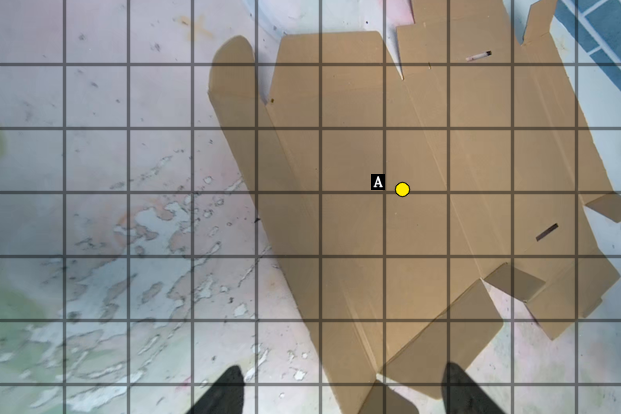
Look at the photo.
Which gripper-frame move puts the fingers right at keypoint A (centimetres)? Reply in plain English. Move the gripper 5.8 centimetres right, 0.6 centimetres up and 16.1 centimetres forward.
